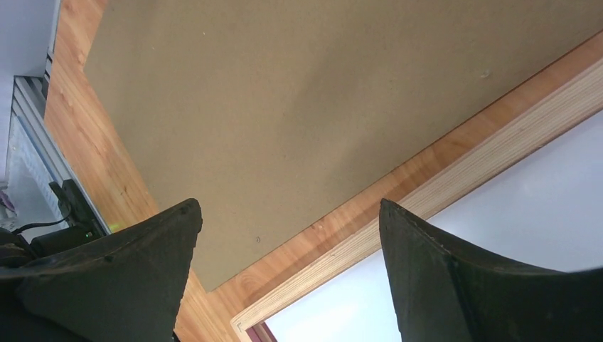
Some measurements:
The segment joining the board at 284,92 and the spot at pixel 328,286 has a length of 149 mm.
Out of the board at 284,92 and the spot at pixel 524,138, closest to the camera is the spot at pixel 524,138.
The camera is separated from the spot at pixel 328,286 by 233 mm.
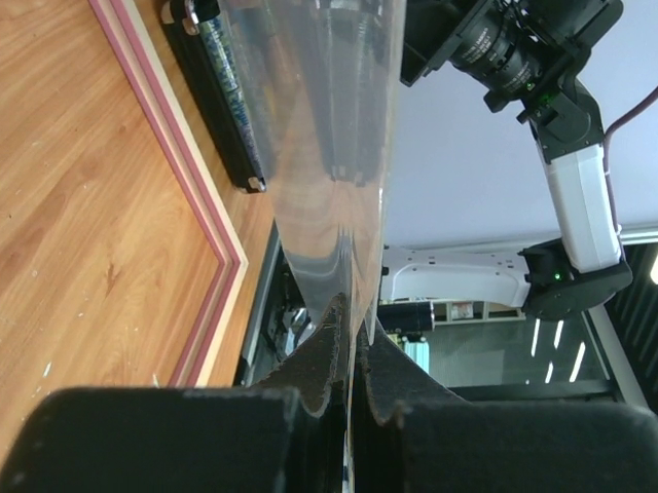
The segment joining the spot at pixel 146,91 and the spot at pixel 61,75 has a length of 80 mm.
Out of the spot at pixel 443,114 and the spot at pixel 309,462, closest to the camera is the spot at pixel 309,462.
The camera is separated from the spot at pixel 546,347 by 4254 mm.
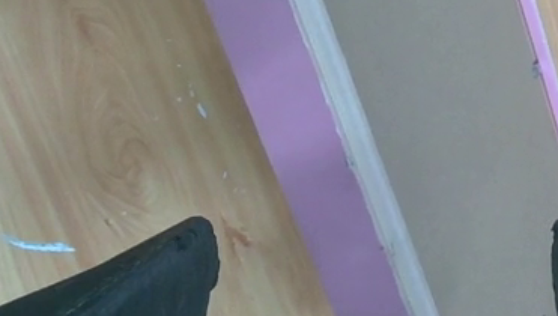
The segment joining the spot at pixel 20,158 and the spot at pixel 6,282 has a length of 62 mm.
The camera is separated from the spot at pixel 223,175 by 381 mm.
